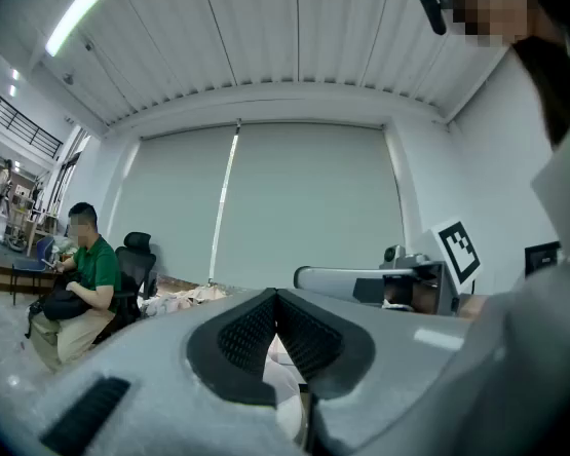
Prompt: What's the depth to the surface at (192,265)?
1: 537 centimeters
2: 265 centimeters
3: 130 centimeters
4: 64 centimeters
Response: 3

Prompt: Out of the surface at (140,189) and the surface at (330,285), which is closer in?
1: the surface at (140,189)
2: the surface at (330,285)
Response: 2

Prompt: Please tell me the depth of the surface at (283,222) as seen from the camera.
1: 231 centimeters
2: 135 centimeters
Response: 2

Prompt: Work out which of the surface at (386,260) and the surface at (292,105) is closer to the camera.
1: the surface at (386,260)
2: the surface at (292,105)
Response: 1

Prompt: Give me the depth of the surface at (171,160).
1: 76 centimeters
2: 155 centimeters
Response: 2

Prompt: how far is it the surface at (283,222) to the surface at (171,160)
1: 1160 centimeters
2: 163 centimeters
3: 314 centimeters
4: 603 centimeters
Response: 2

